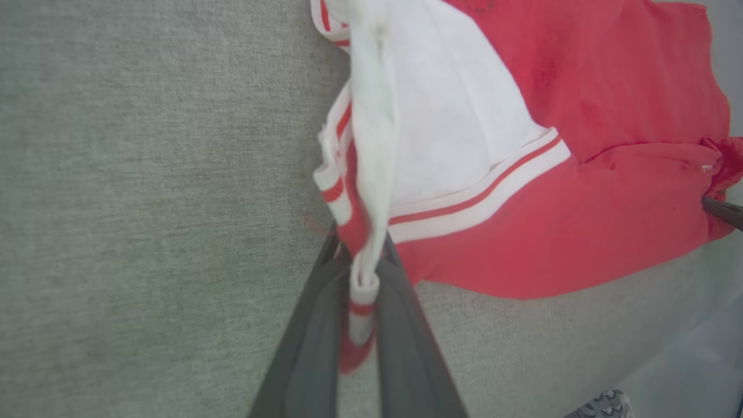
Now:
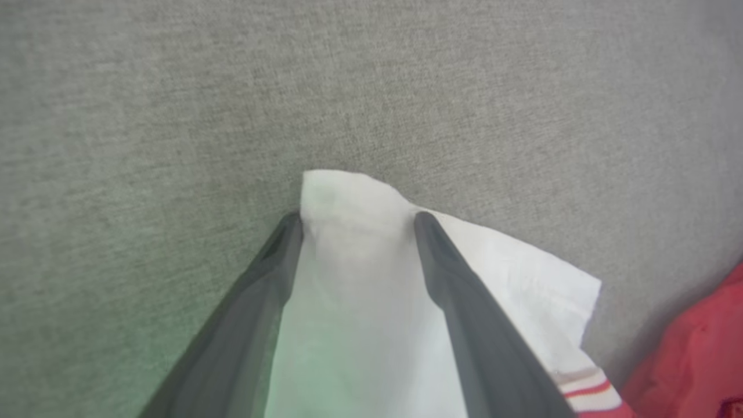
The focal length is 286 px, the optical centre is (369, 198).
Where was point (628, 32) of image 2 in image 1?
out of view
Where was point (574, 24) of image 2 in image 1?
out of view
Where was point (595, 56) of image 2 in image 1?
out of view
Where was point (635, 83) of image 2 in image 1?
out of view
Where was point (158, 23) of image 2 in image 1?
out of view
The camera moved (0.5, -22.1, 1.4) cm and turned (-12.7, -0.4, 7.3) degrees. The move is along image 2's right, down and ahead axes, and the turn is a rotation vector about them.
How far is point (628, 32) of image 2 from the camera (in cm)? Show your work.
In image 1: out of view, so can't triangulate
Depth by eye ≈ 14.5 cm
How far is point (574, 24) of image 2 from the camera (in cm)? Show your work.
In image 1: out of view, so can't triangulate
Depth by eye ≈ 13.3 cm
